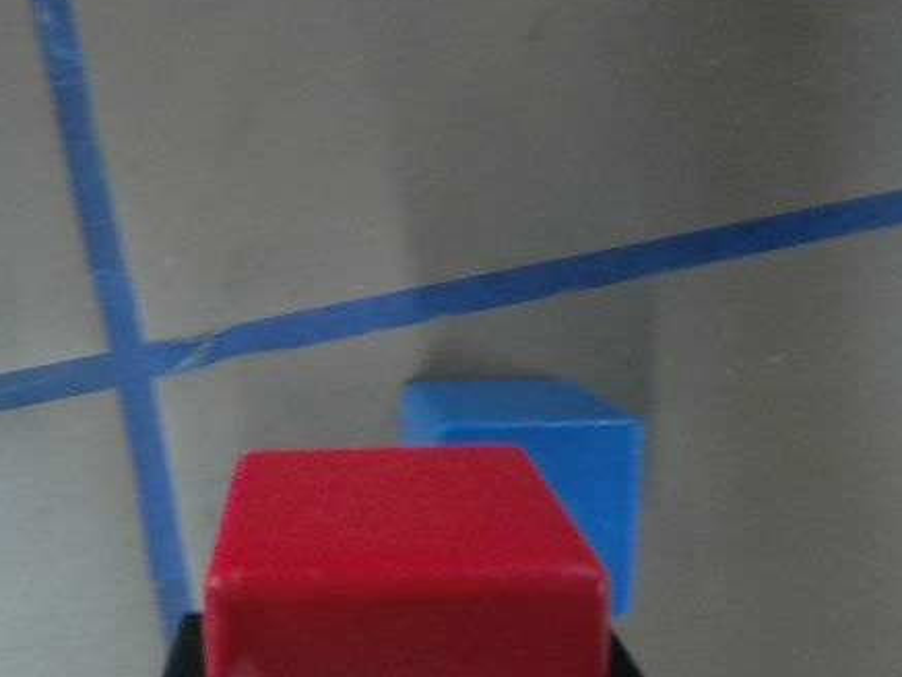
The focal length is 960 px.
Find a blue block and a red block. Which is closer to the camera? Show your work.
Blue block: pixel (583, 440), depth: about 21.8 cm
Red block: pixel (407, 599), depth: about 11.4 cm
Depths: 11.4 < 21.8
Answer: red block
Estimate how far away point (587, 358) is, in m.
0.272
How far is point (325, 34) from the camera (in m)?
0.255
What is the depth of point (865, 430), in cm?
28.2
